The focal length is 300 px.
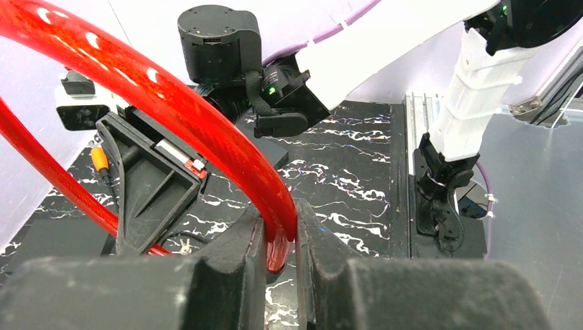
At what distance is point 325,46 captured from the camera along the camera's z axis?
0.970 feet

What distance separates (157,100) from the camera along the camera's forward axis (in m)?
0.079

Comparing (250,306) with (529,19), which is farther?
(529,19)

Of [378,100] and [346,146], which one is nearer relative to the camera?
[346,146]

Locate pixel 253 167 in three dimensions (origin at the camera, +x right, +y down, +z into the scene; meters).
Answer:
(-0.010, 0.000, 0.094)

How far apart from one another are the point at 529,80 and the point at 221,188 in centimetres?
72.5

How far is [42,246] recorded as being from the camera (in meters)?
0.528

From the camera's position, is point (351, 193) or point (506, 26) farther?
point (351, 193)

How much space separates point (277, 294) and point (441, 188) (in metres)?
0.342

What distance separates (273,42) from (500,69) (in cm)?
50.6

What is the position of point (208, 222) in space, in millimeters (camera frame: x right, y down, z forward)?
(-148, 104, 570)

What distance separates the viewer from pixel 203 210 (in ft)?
1.922

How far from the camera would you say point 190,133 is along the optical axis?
0.084m

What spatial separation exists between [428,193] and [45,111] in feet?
2.593

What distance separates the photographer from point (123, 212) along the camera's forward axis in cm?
23.1

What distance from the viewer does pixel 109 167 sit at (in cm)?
66.2

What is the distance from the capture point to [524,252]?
505mm

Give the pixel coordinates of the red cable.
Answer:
(172, 103)
